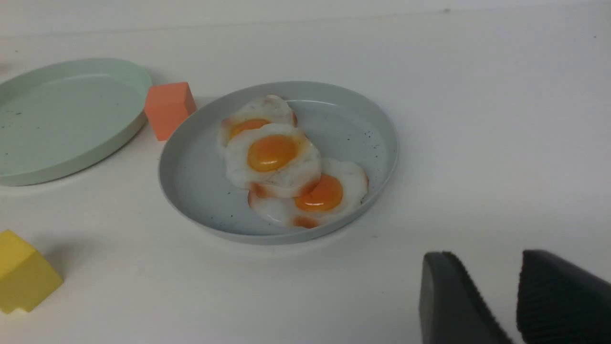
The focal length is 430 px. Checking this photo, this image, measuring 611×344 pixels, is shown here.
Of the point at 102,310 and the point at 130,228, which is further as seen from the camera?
the point at 130,228

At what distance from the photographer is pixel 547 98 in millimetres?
391

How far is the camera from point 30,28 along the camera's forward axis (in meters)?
0.585

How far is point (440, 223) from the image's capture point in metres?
0.298

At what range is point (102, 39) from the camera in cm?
56.0

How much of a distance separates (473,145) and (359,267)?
151mm

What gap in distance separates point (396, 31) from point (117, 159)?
13.34 inches

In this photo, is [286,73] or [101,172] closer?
[101,172]

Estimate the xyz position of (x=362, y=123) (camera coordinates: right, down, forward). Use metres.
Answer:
(0.041, -0.049, 0.373)

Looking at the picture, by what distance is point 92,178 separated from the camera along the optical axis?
0.361 metres

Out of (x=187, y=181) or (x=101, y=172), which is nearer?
(x=187, y=181)

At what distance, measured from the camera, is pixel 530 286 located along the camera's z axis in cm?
10.3

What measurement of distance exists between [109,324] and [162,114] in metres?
0.182

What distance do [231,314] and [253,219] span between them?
70 millimetres

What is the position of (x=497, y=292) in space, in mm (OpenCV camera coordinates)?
(108, 67, 258)

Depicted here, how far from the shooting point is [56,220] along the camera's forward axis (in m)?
0.331

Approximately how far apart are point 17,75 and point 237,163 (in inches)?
14.00

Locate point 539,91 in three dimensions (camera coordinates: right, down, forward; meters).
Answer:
(0.206, -0.081, 0.400)

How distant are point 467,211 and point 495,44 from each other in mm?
253

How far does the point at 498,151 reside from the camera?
0.346 m

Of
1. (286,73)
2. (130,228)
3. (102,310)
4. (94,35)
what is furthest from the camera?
(94,35)

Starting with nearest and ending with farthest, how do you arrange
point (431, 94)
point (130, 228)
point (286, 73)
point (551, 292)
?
point (551, 292) → point (130, 228) → point (431, 94) → point (286, 73)

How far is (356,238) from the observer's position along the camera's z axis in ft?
0.965
